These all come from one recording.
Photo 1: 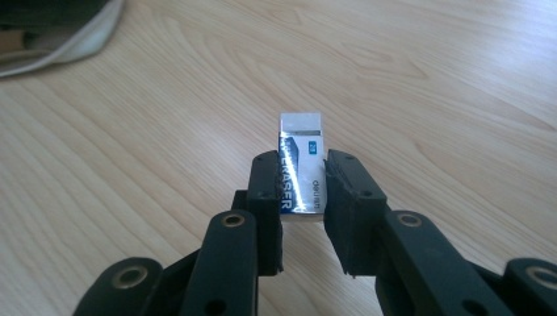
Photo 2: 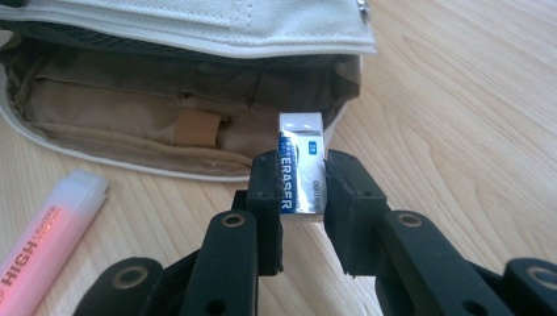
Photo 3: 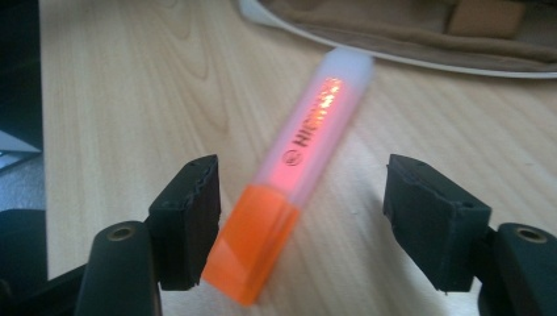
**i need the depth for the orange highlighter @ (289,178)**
~4 in.

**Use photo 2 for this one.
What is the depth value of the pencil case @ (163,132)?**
~7 in.

